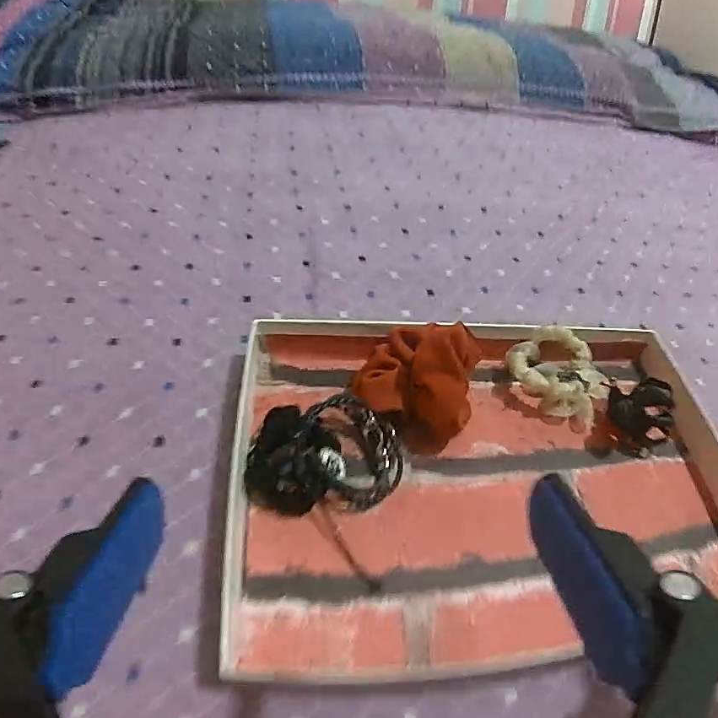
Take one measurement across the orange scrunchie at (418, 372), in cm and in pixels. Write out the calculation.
Actual span: about 6.9 cm
Edge pixels: (396, 412), (469, 332)
Span in the image = sqrt((469 - 396)^2 + (412 - 332)^2) = 108 px
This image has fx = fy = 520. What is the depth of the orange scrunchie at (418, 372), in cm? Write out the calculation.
Depth = focal length * actual span / span in the image = 520 * 6.9 / 108 = 33.2 cm
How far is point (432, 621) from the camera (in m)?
0.242
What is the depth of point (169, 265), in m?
0.470
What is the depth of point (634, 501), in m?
0.301
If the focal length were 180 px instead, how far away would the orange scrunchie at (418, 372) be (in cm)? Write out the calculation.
Depth = focal length * actual span / span in the image = 180 * 6.9 / 108 = 11.5 cm
